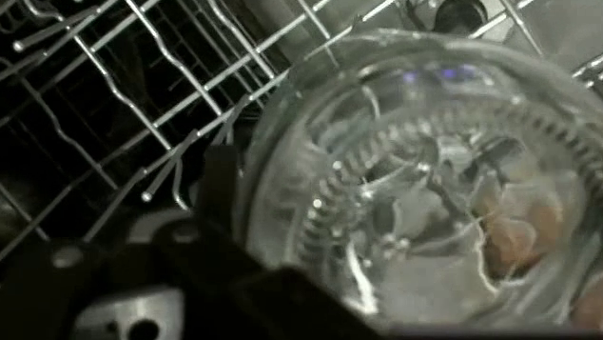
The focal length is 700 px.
Q1. What is the direct line distance between the point at (491, 149) and the point at (581, 144)? Answer in centimetres. Return JSON.
A1. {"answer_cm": 1.7}

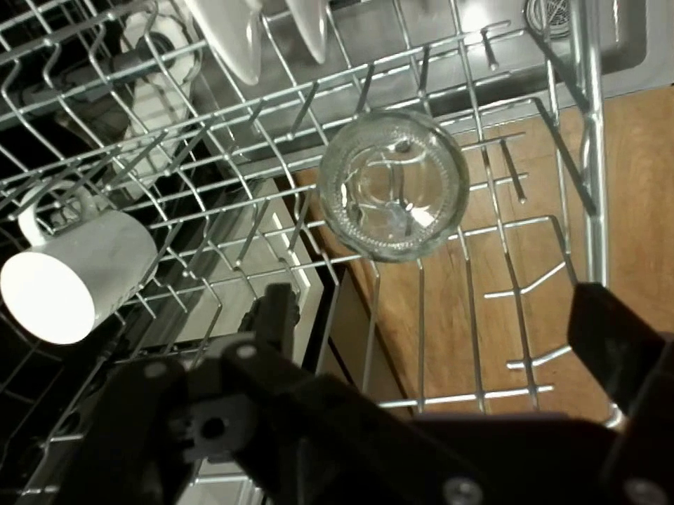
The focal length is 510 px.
Q2. What is the direct line distance between the point at (64, 445) and the point at (404, 224)? Answer in centimetres. Return JSON.
A2. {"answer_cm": 38.7}

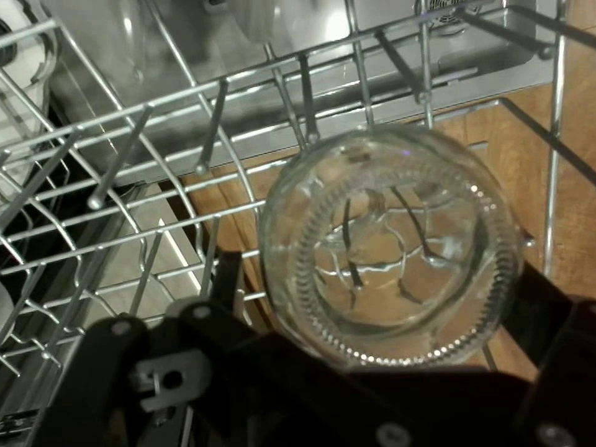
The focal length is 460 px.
Q3. What is the direct line distance between the point at (475, 254) and the point at (451, 339)? Answer in centimetres. Return JSON.
A3. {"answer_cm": 2.6}

